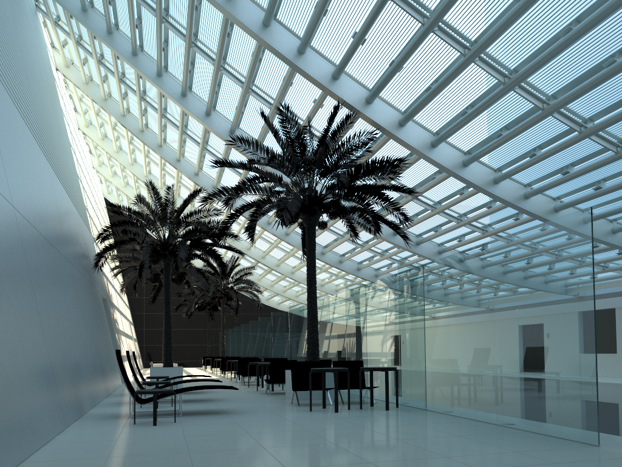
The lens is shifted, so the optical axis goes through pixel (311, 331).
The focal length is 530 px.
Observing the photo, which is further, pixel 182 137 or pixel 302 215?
pixel 182 137

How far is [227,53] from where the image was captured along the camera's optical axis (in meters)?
14.5

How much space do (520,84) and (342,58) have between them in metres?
3.85

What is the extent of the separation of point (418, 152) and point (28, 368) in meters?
10.2

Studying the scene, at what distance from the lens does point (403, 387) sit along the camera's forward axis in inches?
373

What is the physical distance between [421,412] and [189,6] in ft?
36.9

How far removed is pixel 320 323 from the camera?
1503 centimetres

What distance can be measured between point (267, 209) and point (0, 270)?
27.4 ft

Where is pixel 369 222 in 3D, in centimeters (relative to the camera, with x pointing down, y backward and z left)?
(-297, -1439, -158)

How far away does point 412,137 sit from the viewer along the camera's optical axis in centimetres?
1288

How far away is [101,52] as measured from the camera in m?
19.6

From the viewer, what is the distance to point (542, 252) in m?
6.64

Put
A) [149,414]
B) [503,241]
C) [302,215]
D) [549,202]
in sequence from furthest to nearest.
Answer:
1. [549,202]
2. [302,215]
3. [149,414]
4. [503,241]

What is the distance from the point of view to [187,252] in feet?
57.0

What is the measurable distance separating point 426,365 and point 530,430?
288 centimetres

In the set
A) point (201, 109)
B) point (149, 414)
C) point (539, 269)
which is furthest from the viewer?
point (201, 109)

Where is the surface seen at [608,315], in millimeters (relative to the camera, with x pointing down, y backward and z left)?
(-739, -24095, -13556)

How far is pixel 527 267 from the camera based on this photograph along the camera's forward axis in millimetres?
6913

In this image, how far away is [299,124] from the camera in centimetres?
1175

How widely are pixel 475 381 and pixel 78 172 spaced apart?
19.1 metres

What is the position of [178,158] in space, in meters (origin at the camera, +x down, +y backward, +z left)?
(-7.53, -22.97, 5.73)

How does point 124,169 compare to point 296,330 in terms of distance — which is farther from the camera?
point 124,169

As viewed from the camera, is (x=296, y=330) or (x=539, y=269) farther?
(x=296, y=330)
